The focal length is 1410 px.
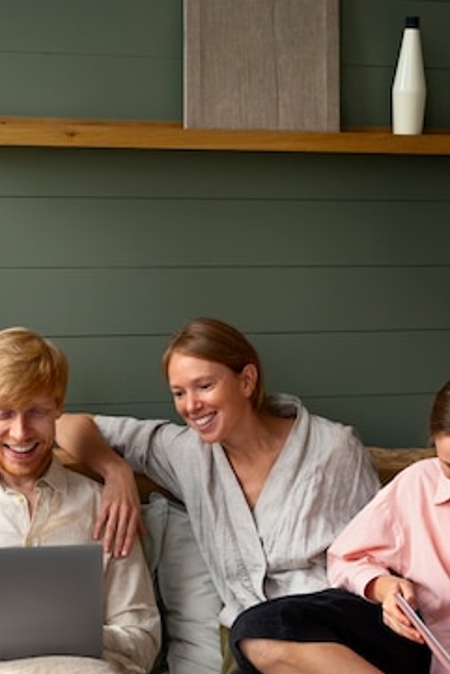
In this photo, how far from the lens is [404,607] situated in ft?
8.23

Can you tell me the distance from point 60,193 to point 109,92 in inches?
9.9

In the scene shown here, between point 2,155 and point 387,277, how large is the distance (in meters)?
0.95

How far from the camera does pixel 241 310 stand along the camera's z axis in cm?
332

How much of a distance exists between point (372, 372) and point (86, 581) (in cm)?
116

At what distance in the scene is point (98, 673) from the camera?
2.45 meters

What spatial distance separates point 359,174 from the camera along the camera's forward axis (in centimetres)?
336

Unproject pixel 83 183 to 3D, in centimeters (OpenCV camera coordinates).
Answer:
(-32, -34, 321)

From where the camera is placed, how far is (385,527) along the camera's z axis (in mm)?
2815

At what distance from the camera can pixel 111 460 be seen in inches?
117

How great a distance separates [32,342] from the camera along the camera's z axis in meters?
2.73

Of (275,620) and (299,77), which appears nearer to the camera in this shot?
(275,620)

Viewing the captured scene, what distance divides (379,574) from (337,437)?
0.36 m

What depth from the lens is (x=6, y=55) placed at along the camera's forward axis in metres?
3.15

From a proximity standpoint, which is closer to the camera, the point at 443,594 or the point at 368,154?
the point at 443,594

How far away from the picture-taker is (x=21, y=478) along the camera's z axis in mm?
2786

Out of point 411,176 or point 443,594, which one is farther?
point 411,176

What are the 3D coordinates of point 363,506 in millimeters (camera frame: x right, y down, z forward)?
(296, 364, 3001)

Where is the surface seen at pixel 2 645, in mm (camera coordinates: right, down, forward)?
(-391, 542, 2465)

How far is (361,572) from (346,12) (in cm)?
134

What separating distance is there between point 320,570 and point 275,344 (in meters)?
0.63
